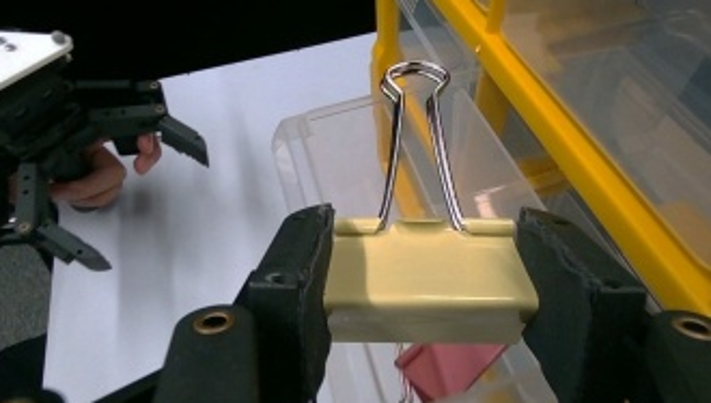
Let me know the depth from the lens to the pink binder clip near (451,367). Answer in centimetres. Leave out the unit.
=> 17.5
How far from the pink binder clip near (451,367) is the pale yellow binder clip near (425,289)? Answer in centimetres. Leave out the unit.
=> 11.3
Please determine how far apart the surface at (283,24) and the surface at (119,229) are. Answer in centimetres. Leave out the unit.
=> 42.5
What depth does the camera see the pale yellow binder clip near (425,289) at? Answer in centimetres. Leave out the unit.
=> 7.7
